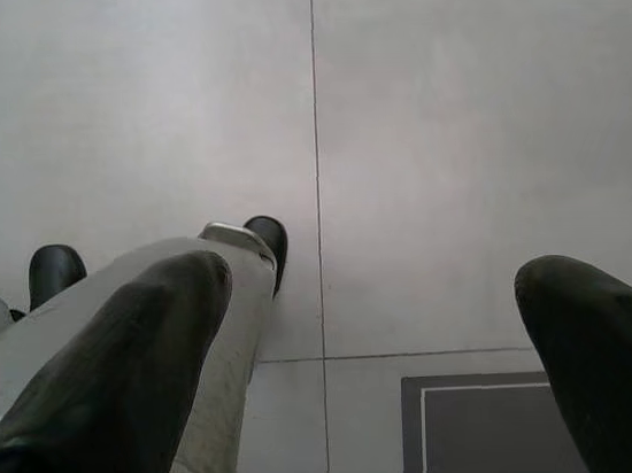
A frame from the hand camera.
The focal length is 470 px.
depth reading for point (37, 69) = 60.3 centimeters
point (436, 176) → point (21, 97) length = 55.0 centimeters
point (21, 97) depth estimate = 60.3 centimeters
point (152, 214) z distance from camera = 62.5 centimeters
